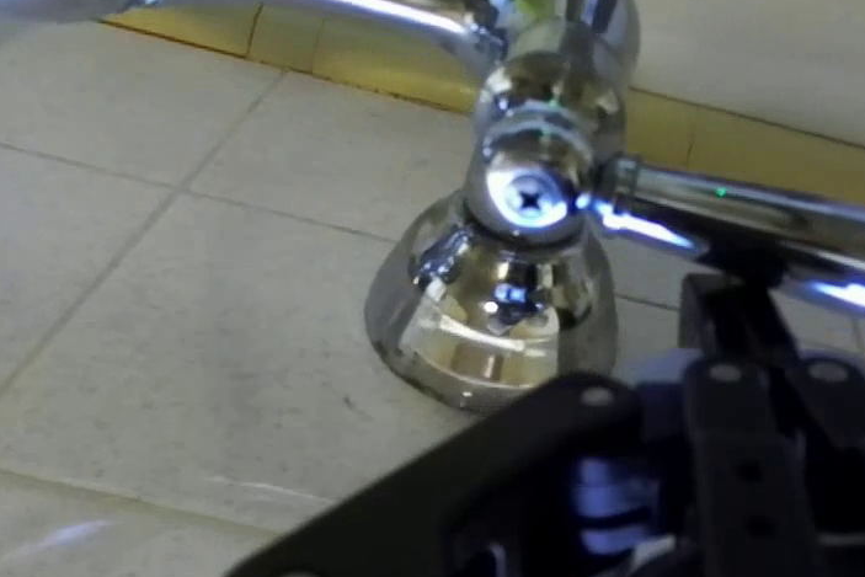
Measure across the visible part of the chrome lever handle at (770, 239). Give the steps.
Physical span ~ 1.6 cm
Edges: (762, 282), (781, 189)
Span in the image = sqrt((781 - 762)**2 + (282 - 189)**2) = 95 px
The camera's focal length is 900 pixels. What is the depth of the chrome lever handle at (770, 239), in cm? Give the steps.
Distance from the camera = focal length * physical span / span in the image = 900 * 1.6 / 95 = 15.2 cm
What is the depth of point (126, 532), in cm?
18.2
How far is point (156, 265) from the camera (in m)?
0.246
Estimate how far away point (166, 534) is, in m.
0.183
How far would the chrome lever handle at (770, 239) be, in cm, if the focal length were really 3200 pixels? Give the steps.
Distance from the camera = focal length * physical span / span in the image = 3200 * 1.6 / 95 = 53.9 cm
